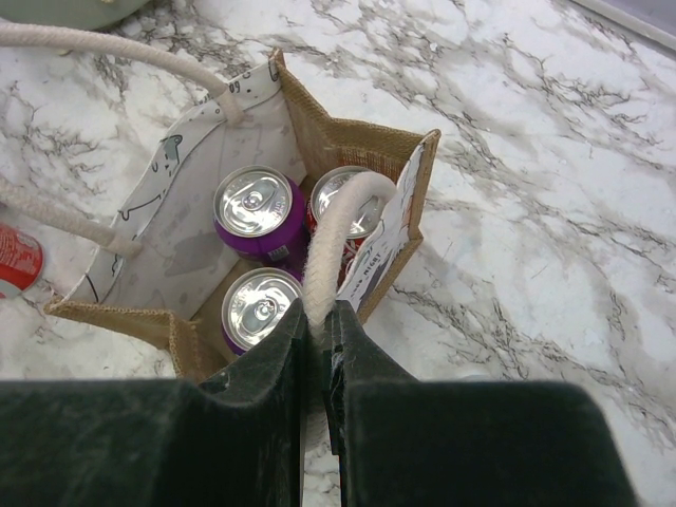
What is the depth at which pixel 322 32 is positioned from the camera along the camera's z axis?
47.9 centimetres

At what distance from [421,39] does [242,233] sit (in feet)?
1.111

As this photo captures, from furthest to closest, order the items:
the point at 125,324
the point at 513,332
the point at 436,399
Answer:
the point at 513,332 > the point at 125,324 > the point at 436,399

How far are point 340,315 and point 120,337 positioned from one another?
325 millimetres

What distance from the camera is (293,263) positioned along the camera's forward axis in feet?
1.037

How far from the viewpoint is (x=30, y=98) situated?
18.45 inches

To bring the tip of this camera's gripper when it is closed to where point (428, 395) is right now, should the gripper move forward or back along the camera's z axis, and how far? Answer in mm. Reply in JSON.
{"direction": "back", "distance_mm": 115}

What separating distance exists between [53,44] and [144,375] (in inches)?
10.41

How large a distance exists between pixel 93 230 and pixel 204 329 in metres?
0.169

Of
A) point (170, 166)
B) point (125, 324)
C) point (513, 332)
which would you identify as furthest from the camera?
point (513, 332)

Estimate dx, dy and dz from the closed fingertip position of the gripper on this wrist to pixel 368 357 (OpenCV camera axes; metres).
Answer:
(0.013, 0.004, -0.059)

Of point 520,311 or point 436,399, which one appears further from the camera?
point 520,311

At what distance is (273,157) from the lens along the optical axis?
0.344 meters

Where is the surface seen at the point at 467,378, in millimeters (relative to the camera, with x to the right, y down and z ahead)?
(106, 103, 346)

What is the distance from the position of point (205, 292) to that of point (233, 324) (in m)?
0.125

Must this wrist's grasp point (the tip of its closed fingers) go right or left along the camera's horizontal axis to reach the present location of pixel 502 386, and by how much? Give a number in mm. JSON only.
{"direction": "right", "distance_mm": 20}

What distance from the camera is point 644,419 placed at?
1.078 ft

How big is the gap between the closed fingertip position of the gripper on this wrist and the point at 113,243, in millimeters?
151

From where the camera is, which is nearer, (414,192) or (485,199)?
(414,192)

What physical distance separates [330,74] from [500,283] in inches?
11.26

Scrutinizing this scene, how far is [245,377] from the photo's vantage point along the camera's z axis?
0.256ft

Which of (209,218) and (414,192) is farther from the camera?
(209,218)

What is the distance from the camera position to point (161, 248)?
28.3 centimetres

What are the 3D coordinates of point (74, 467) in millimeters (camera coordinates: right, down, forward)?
(-19, 15, 30)

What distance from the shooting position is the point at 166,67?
0.236 metres

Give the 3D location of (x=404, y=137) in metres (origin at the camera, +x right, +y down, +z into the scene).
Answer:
(0.038, -0.070, 0.247)

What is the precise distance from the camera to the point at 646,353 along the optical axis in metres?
0.345
